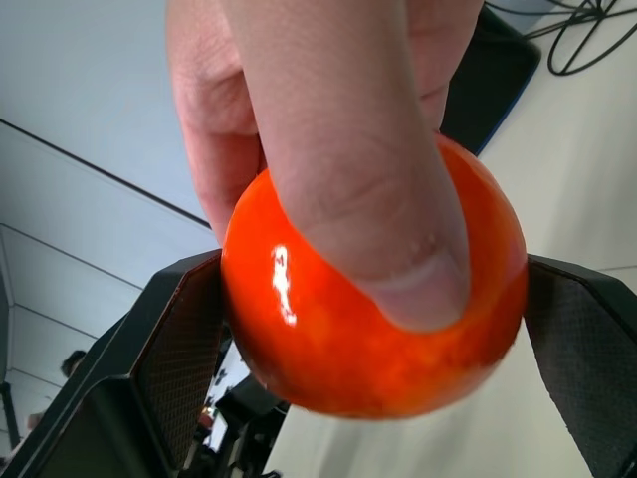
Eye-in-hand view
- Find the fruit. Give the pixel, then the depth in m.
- x=368, y=319, 0.068 m
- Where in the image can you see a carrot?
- no carrot visible
